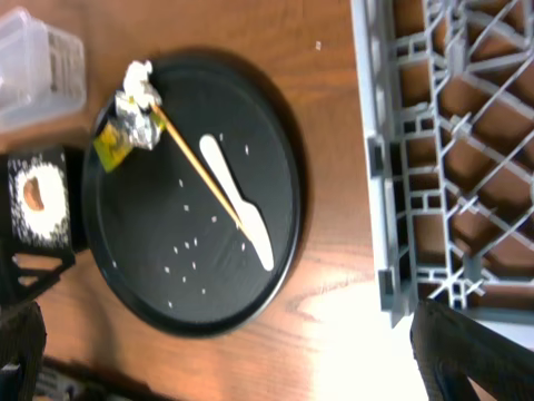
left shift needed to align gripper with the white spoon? No
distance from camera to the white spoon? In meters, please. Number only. 0.419
